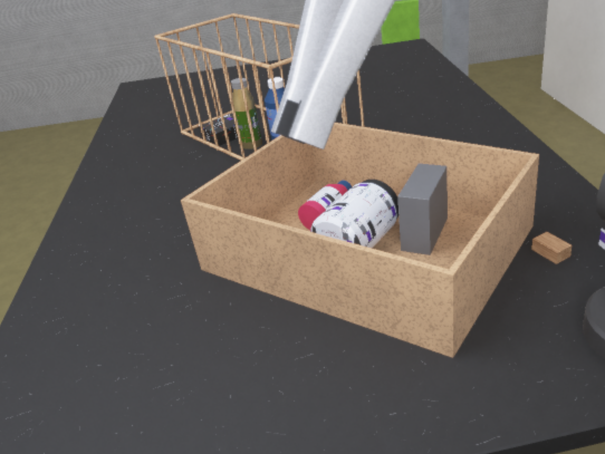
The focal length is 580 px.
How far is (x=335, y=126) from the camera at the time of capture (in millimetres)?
960

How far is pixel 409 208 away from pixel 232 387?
329 millimetres

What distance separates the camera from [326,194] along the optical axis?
0.91 meters

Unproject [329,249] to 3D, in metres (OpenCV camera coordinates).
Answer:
(0.032, 0.026, 0.676)

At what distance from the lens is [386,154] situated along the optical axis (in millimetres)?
925

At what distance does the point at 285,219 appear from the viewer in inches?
37.48

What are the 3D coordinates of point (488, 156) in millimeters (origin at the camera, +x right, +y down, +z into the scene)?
(270, -102, 816)

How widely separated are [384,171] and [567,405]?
1.597 feet

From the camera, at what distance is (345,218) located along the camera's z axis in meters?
0.77

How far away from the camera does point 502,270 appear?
0.75 m

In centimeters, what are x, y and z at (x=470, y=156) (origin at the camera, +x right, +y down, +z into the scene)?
(24.9, -10.4, 83.4)

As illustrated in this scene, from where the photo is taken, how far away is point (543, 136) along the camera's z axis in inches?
102.42

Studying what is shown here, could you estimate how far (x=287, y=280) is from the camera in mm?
758

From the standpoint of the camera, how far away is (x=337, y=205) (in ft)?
2.63
